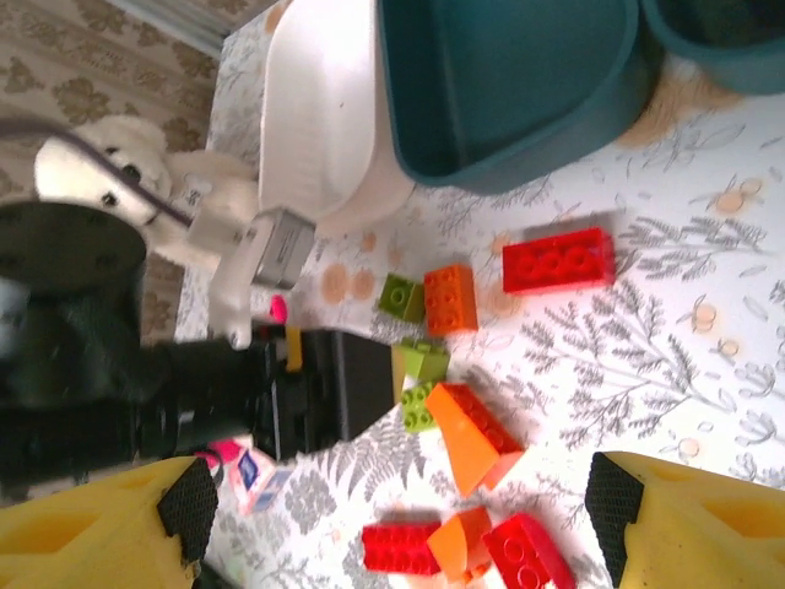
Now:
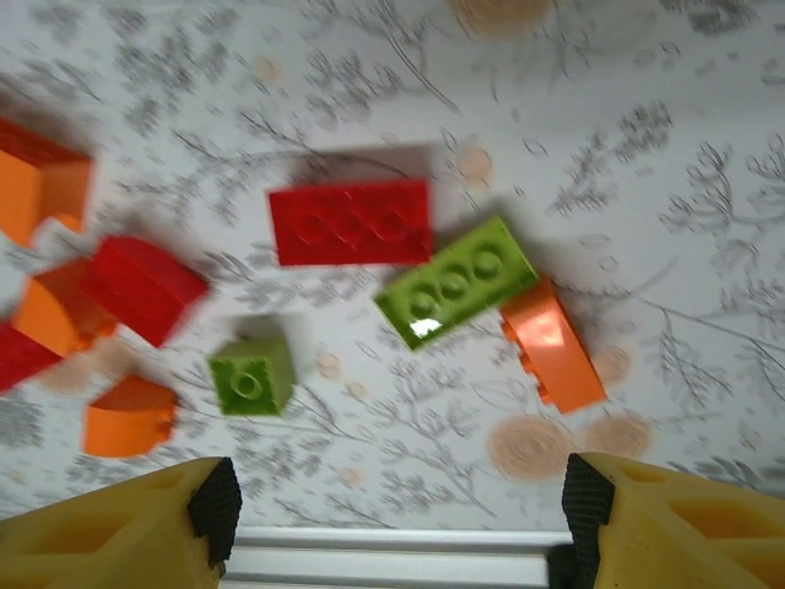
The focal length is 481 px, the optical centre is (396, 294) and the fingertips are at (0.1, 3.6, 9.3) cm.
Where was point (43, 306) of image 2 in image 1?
[454, 536]
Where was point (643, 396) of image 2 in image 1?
out of view
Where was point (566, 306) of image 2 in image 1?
out of view
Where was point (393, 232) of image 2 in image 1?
out of view
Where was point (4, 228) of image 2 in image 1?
[456, 478]
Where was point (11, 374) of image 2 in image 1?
[396, 564]
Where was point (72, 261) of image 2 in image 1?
[478, 507]
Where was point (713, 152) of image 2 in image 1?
out of view
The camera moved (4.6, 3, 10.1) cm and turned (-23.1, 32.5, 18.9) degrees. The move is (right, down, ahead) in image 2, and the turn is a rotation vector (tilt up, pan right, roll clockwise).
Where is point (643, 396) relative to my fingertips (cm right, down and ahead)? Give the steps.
Same point in image 1: out of view, so can't triangulate
Depth by eye ≈ 21.5 cm
Right of the camera ≈ 11.2 cm
Down from the camera ≈ 4.6 cm
From the fingertips = (right, down, depth) - fingertips = (11.2, 4.6, 21.5) - (0.1, 3.6, 9.3) = (11.1, 1.0, 12.2) cm
Between the fingers? no
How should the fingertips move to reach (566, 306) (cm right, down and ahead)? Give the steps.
Same point in image 1: out of view, so can't triangulate
Depth by eye ≈ 20.6 cm
Right of the camera = (x - centre x) · depth / focal length = (566 - 396) · 20.6 / 481 = 7.3 cm
Down from the camera = (y - centre y) · depth / focal length = (306 - 294) · 20.6 / 481 = 0.5 cm
From the fingertips = (right, down, depth) - fingertips = (7.3, 0.5, 20.6) - (0.1, 3.6, 9.3) = (7.2, -3.1, 11.3) cm
Between the fingers? no
